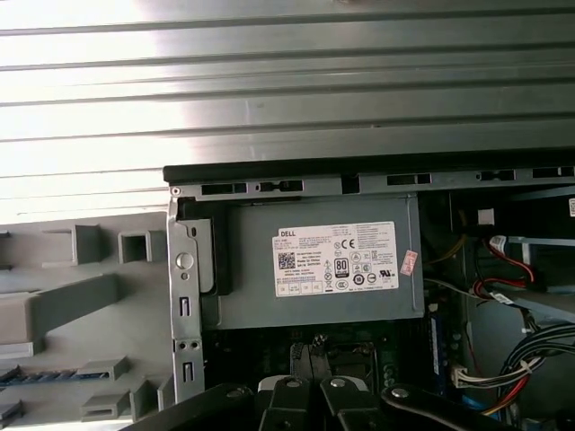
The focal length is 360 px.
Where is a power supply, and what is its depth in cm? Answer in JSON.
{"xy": [315, 260], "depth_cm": 22.3}
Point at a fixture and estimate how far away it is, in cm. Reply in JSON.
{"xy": [63, 301], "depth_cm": 27.3}
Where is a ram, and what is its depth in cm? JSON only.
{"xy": [36, 375], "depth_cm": 35.9}
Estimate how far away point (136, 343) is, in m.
0.367
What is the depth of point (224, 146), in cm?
38.1
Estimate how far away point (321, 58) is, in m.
0.386
